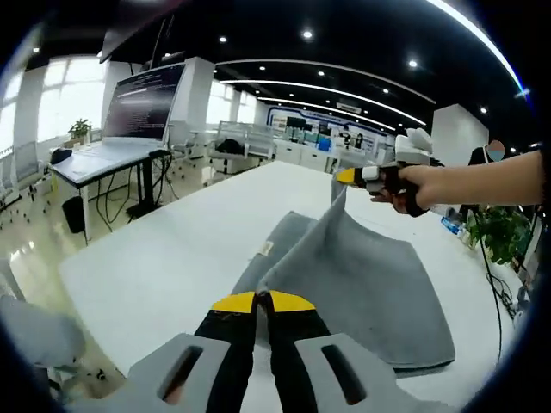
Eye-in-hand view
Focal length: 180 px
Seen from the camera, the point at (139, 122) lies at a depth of 0.38 m.
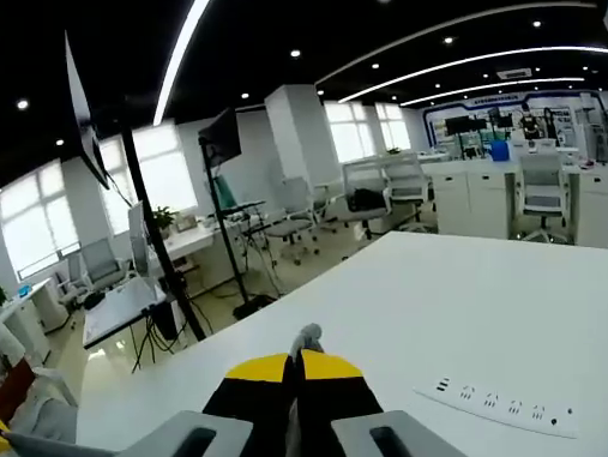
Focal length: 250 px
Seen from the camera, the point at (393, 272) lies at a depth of 0.66 m.
